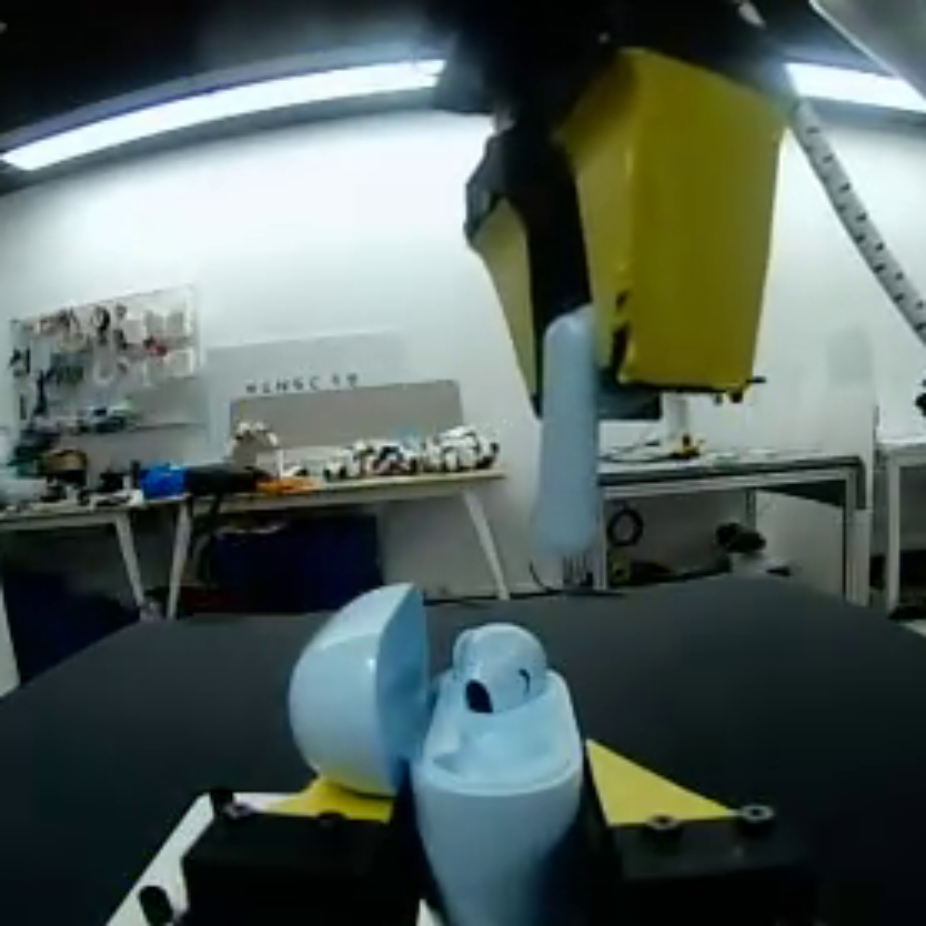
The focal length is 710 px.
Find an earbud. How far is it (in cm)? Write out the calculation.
Pixel: (567, 444)
Endpoints: (565, 564), (578, 308)
Apparent span = √((578 - 565)² + (564 - 308)²) = 256 px
True span ≈ 3.3 cm
Depth = focal length × true span / apparent span = 710 × 3.3 / 256 = 9.2 cm
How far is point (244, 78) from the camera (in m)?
2.504
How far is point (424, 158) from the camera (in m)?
3.035
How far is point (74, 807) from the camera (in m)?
0.282
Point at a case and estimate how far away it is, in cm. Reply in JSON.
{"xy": [491, 797], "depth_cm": 7.7}
